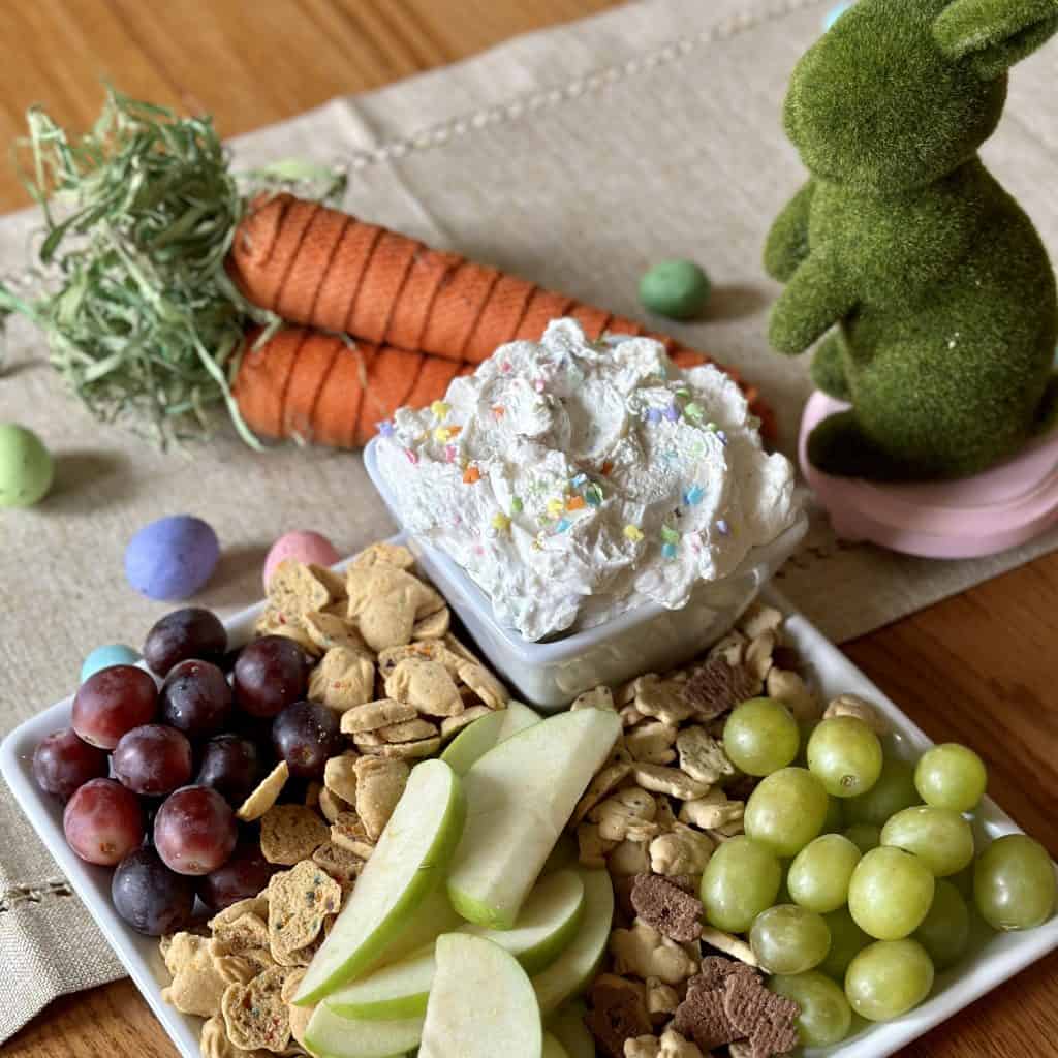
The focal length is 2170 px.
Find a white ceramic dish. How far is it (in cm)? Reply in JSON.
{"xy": [599, 643], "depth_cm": 56.5}
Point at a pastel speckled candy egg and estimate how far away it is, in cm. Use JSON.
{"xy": [172, 558], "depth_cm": 65.9}
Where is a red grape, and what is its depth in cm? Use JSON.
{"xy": [151, 894], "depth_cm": 54.5}
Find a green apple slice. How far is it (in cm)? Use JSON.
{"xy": [521, 940], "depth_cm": 52.9}
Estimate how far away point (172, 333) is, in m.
0.703
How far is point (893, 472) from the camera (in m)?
0.651
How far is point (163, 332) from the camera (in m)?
0.699
